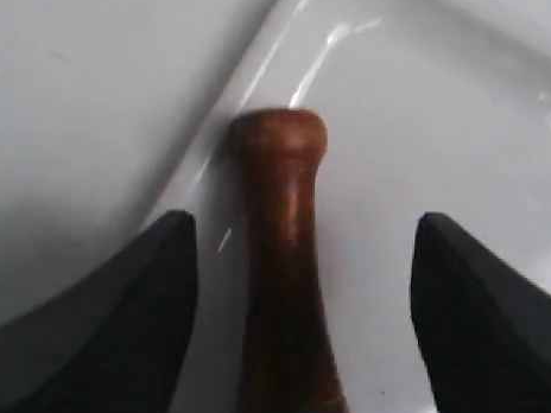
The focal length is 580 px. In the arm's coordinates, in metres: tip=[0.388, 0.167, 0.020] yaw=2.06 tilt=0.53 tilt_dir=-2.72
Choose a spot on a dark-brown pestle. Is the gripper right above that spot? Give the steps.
Dark-brown pestle: pixel (283, 262)
Where the gripper would land: (303, 281)
Gap right in the image ≈ -0.005 m
Gap up in the image ≈ 0.004 m
Image right, in the arm's axes = (cos(yaw), sin(yaw)) = (cos(2.06), sin(2.06)) = (-0.470, 0.883)
Image up, in the arm's axes = (-sin(yaw), cos(yaw)) = (-0.883, -0.470)
Move = gap right × image right + gap up × image up = -0.005 × (-0.470, 0.883) + 0.004 × (-0.883, -0.470) = (-0.001, -0.006) m
Goal = tip + move = (0.388, 0.167) + (-0.001, -0.006) = (0.387, 0.161) m
Length of the move = √((-0.001)² + (-0.006)²) = 0.006 m
Lined up (within 0.02 m)? 0.006 < 0.02, so yes
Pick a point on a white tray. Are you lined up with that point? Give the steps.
White tray: pixel (477, 97)
Where the gripper would land: (303, 281)
Gap right in the image ≈ 0.049 m
Gap up in the image ≈ 0.048 m
Image right, in the arm's axes = (cos(yaw), sin(yaw)) = (cos(2.06), sin(2.06)) = (-0.470, 0.883)
Image up, in the arm's axes = (-sin(yaw), cos(yaw)) = (-0.883, -0.470)
Move = gap right × image right + gap up × image up = 0.049 × (-0.470, 0.883) + 0.048 × (-0.883, -0.470) = (-0.065, 0.021) m
Goal = tip + move = (0.388, 0.167) + (-0.065, 0.021) = (0.323, 0.188) m
Length of the move = √((-0.065)² + 0.021²) = 0.068 m
Lined up (within 0.02 m)? 0.068 ≥ 0.02, so no
